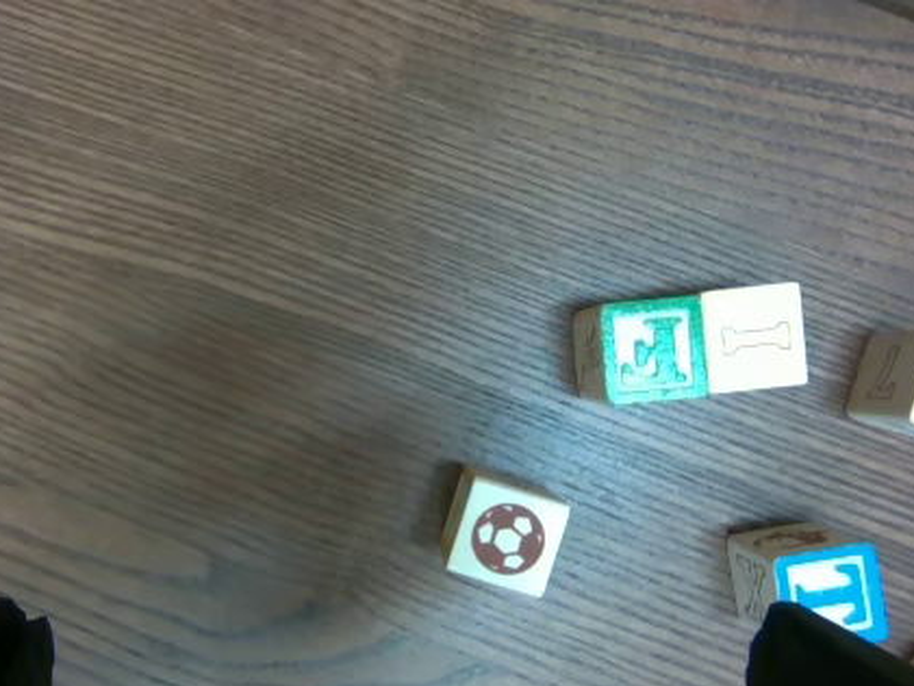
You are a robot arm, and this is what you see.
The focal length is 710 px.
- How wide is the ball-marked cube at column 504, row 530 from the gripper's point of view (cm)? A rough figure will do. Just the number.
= 3
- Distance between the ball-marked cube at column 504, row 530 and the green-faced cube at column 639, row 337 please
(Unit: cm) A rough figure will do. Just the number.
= 7
